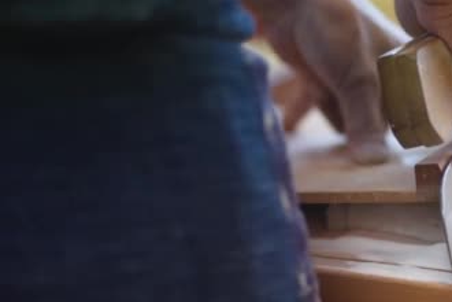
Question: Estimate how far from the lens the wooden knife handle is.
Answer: About 1.041 m.

